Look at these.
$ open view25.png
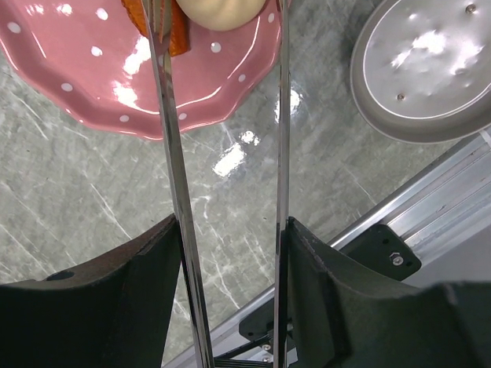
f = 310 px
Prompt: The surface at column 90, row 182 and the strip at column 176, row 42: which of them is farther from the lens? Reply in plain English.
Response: That's the surface at column 90, row 182.

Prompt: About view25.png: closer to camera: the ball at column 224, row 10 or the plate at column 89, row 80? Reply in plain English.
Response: The ball is closest.

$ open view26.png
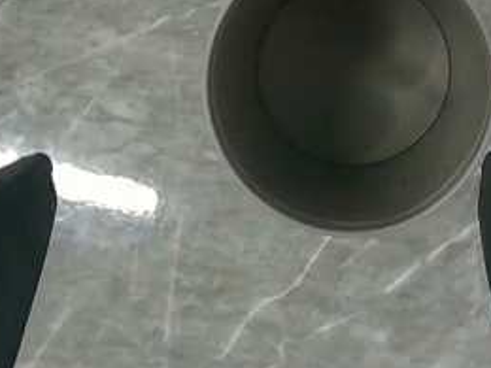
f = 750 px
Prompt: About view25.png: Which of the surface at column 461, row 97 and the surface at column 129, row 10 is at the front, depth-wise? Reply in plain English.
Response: Looks like the surface at column 129, row 10.

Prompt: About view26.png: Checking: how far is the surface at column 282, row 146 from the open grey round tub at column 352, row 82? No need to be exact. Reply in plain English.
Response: I get 5 cm.

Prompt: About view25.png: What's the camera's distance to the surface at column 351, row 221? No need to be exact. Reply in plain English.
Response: It's about 29 cm away.

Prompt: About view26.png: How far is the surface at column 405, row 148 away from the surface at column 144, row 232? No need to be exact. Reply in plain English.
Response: Approximately 16 cm.

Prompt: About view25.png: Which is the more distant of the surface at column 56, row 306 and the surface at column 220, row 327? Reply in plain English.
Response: The surface at column 220, row 327 is the more distant one.

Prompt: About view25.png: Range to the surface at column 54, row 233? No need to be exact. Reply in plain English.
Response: Roughly 29 cm.

